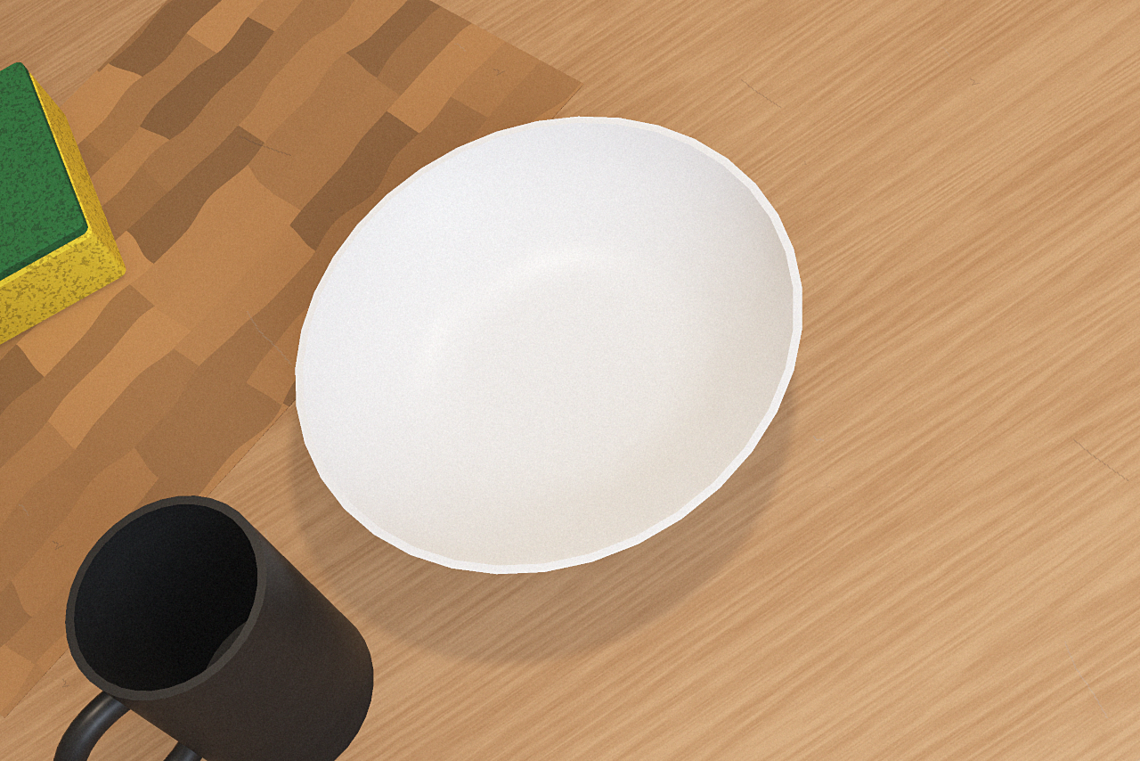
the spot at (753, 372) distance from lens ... 59.8 cm
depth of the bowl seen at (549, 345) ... 64.4 cm
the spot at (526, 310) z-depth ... 65.4 cm
